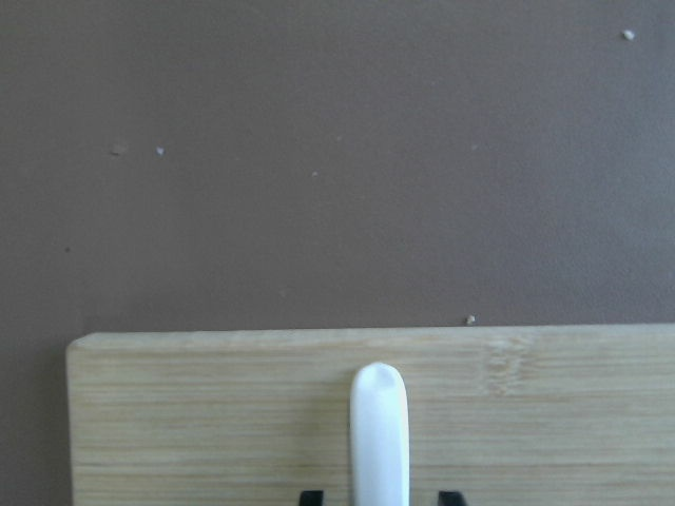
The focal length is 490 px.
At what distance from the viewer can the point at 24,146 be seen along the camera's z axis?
0.580ft

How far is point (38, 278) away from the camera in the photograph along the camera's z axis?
17.8cm

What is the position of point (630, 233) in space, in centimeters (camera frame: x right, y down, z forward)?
(10.1, -0.6, 16.9)

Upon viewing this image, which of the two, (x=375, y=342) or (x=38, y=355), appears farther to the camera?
(x=38, y=355)

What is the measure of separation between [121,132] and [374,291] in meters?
0.107

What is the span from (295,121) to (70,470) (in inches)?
5.99

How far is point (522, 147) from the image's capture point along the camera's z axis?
0.558 feet

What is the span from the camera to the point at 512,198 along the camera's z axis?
0.560ft

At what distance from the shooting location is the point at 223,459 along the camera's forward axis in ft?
0.522

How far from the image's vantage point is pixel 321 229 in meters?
0.174

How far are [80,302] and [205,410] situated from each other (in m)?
0.063

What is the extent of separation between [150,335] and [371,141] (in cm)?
10.2

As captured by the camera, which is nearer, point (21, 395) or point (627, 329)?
point (627, 329)

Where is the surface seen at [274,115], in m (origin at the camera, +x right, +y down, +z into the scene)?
(-0.023, -0.048, 0.173)

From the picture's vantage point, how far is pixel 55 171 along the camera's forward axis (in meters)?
0.177

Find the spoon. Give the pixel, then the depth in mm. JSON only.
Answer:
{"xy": [378, 431], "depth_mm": 143}

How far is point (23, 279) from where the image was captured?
178 millimetres
